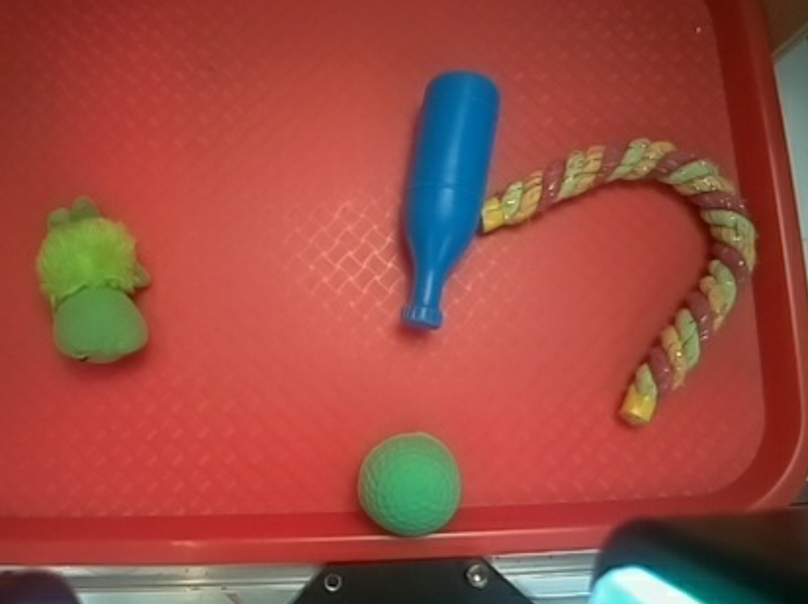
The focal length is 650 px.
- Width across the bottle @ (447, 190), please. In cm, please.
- 3.2 cm.
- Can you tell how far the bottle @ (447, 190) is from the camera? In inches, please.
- 10.5 in.
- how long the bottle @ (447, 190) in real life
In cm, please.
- 11.0 cm.
